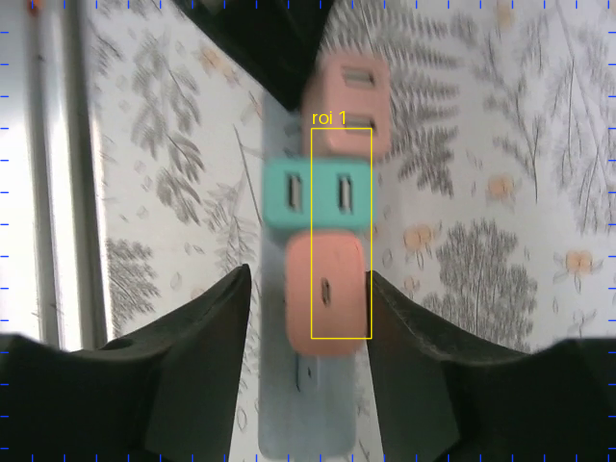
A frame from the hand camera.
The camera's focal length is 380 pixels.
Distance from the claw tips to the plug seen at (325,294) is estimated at 0.02 m.
